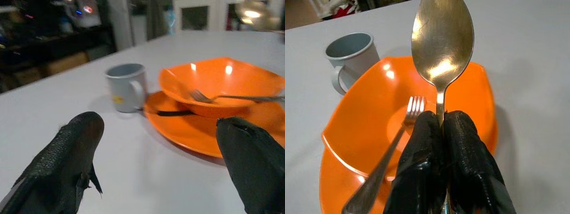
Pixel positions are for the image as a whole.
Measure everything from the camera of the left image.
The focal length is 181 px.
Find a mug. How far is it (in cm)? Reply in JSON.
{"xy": [126, 87], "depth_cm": 32.6}
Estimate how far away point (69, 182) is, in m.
0.065
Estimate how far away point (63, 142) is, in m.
0.067
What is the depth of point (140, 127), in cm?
31.7
